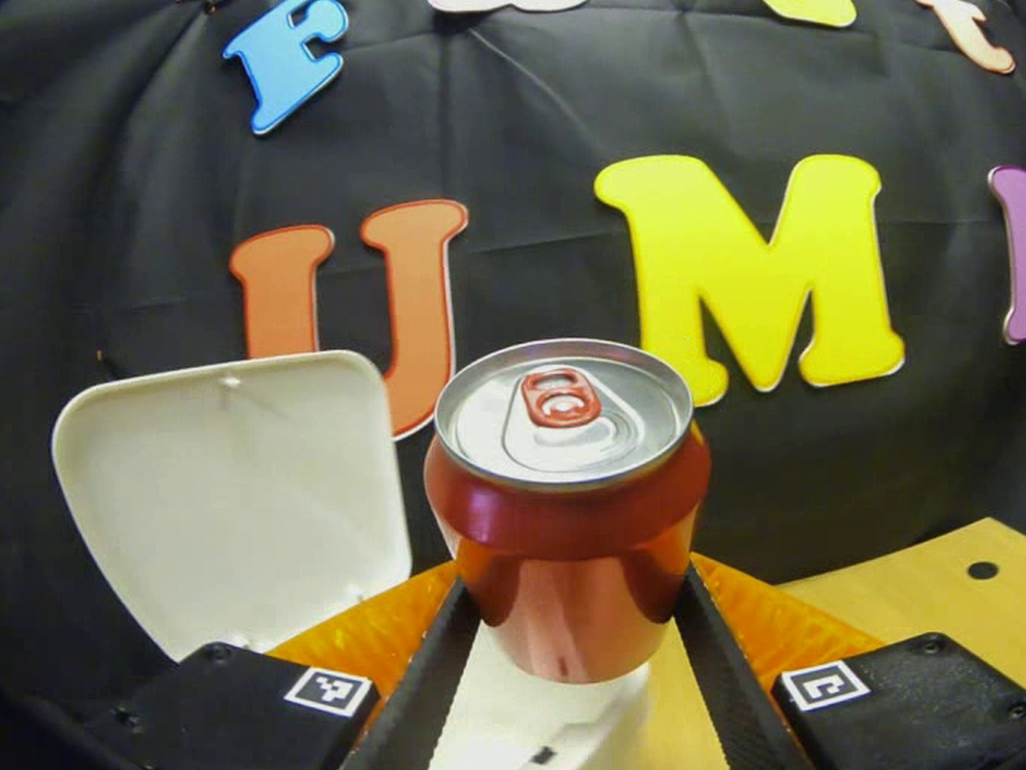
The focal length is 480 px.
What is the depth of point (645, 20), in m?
0.473
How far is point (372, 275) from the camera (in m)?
0.486
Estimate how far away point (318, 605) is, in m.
0.210
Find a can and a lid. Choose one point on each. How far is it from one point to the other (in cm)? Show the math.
Can: at (564, 476), depth ≈ 7.8 cm
Lid: at (564, 413), depth ≈ 9.0 cm
Difference in the image plane ≈ 1.1 cm
Depth difference = 9.0 − 7.8 = 1.2 cm
Total distance = √(difference in the image plane² + depth difference²) = √(1.1² + 1.2²) = 1.6 cm
